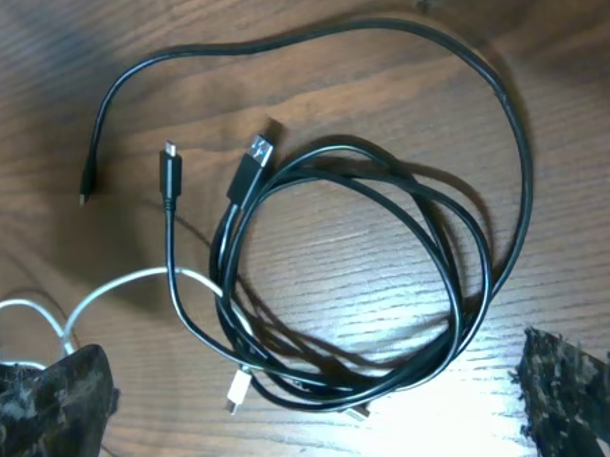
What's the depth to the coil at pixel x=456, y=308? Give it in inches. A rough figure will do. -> 8 in.
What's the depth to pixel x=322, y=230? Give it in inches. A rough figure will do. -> 9 in.
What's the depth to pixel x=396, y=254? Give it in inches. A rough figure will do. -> 9 in.
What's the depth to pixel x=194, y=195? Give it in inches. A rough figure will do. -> 10 in.
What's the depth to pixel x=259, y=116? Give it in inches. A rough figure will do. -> 9 in.
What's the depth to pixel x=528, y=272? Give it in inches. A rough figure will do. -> 8 in.
